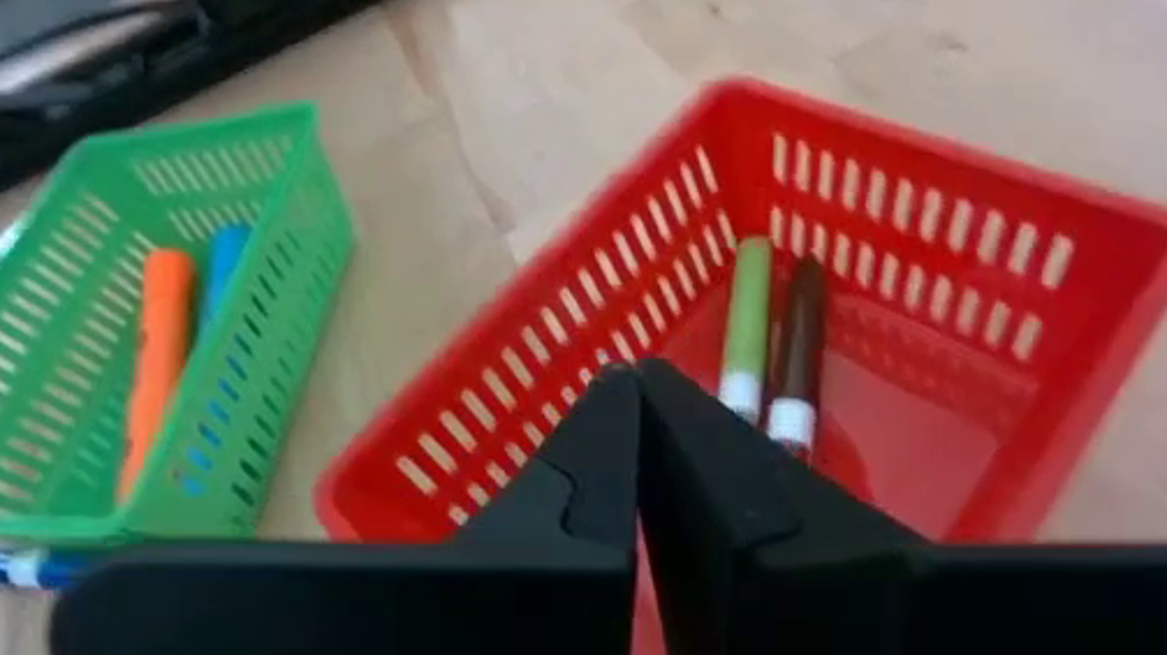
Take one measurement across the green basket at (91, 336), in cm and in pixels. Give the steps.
True span ≈ 14.4 cm
Edges: (18, 537), (315, 118)
Apparent span = √((315 − 18)² + (537 − 118)²) = 514 px
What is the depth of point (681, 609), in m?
0.078
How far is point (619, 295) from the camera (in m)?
0.196
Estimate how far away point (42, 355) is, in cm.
25.5
